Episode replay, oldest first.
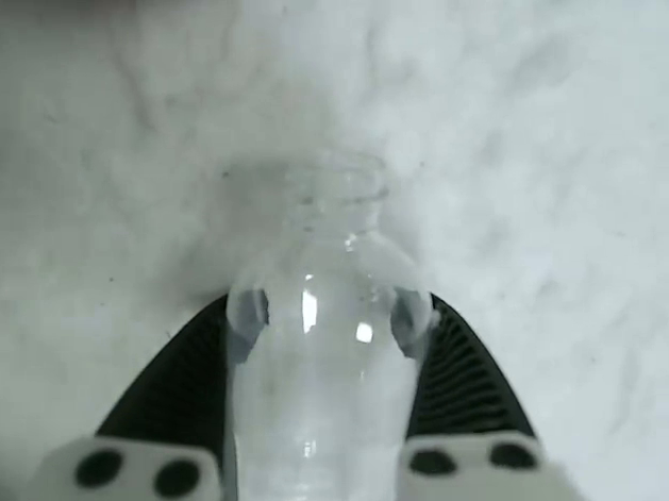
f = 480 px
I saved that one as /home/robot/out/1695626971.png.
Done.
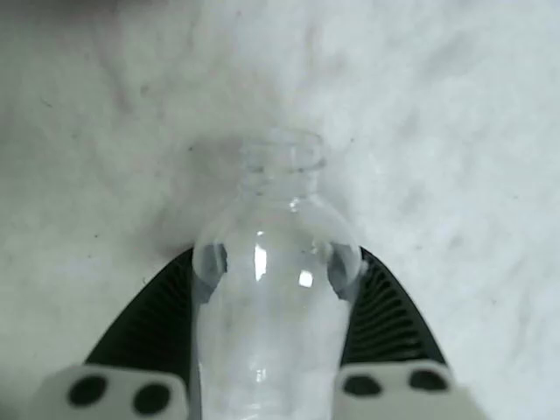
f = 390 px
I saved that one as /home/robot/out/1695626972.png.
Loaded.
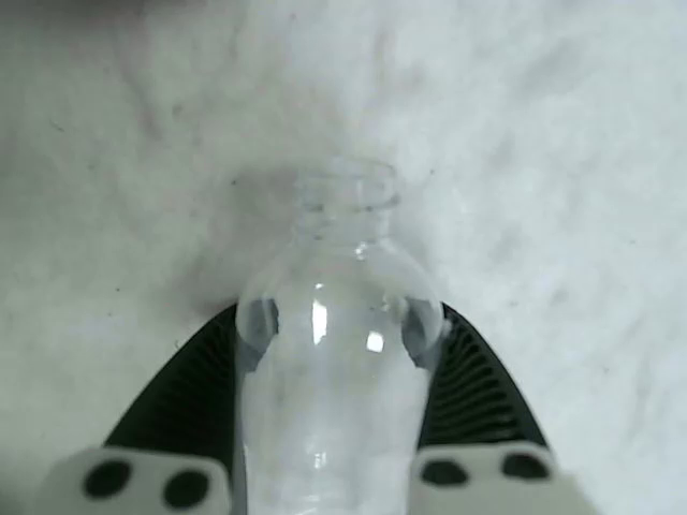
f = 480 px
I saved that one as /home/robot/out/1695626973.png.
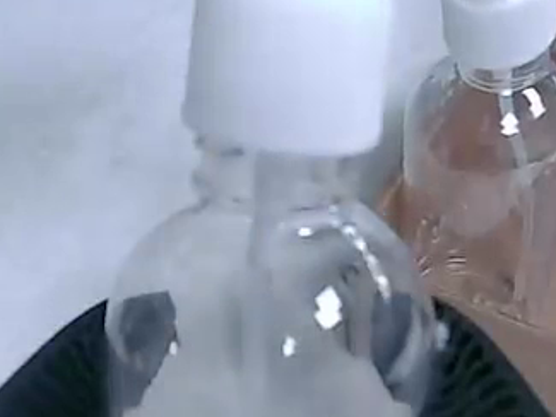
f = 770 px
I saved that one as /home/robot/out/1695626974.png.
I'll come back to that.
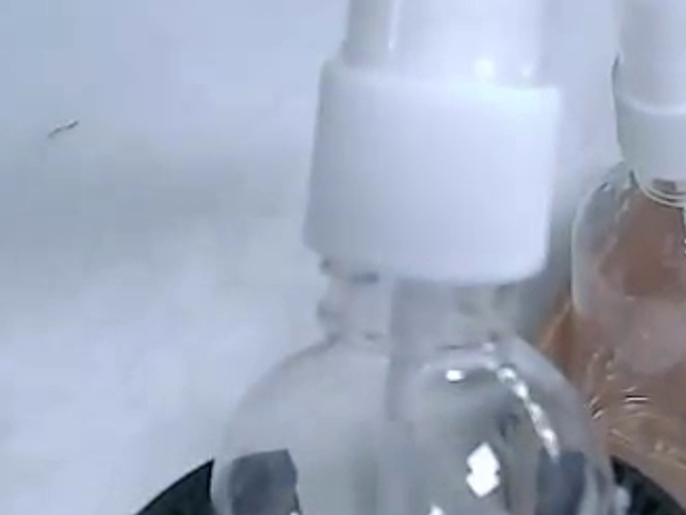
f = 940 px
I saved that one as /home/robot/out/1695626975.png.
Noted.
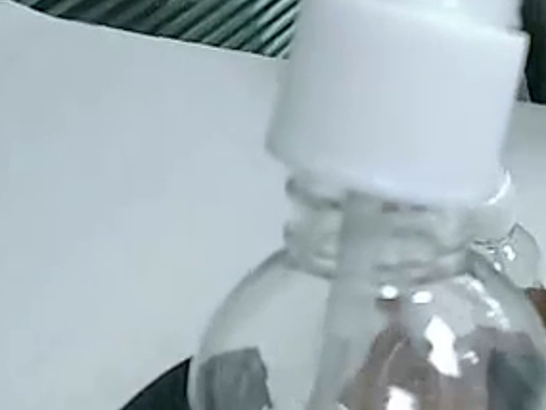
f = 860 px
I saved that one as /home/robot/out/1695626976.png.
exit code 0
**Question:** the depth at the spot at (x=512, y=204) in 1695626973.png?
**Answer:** Roughly 13.5 cm

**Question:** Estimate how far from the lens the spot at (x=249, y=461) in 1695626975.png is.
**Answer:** Roughly 10.2 cm

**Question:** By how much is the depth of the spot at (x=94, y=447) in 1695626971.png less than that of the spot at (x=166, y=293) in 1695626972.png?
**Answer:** 4.3 cm

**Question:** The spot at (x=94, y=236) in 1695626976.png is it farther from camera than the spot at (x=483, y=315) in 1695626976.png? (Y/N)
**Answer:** Y

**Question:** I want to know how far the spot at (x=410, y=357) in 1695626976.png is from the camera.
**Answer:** Roughly 9.4 cm

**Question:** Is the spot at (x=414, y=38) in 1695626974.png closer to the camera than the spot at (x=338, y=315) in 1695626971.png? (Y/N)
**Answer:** N

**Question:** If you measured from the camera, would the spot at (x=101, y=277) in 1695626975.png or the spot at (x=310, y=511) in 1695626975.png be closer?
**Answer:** The spot at (x=310, y=511) in 1695626975.png

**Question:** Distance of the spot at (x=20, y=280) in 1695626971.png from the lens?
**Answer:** Roughly 13.2 cm

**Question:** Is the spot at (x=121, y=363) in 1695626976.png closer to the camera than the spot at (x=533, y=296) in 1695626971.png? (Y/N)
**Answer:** N

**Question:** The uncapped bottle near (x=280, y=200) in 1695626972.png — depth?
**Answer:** Roughly 13.7 cm

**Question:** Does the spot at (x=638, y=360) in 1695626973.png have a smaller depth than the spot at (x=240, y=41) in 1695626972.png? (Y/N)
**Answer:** N

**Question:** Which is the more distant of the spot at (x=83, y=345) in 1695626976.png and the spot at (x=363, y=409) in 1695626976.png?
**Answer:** The spot at (x=83, y=345) in 1695626976.png

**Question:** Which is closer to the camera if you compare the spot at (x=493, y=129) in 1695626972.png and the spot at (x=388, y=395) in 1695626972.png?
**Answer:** The spot at (x=388, y=395) in 1695626972.png

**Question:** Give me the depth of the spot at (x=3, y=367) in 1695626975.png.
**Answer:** Roughly 31.0 cm

